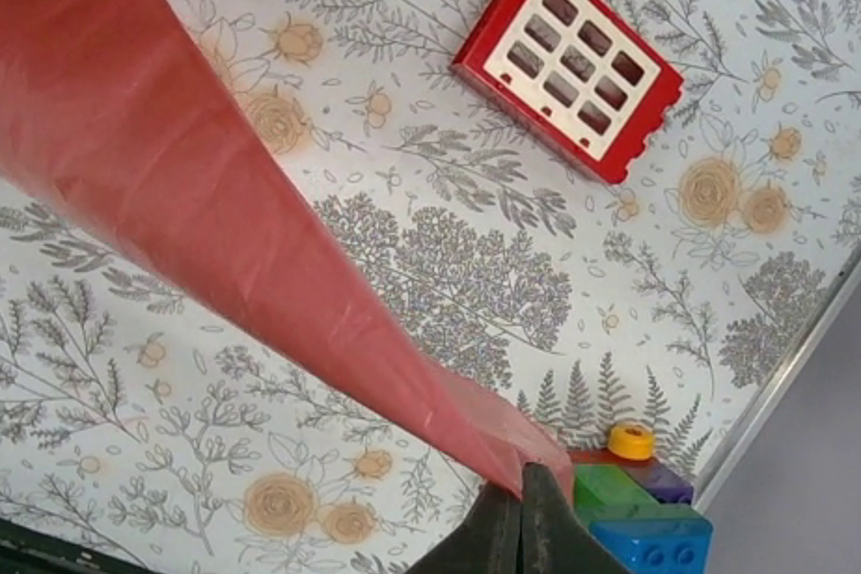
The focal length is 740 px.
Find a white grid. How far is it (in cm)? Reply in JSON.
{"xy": [526, 88], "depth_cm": 34.4}
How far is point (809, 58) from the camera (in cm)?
41.7
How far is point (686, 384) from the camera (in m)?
0.466
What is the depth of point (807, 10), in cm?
40.7
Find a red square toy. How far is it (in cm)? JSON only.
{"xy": [563, 64], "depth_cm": 34.6}
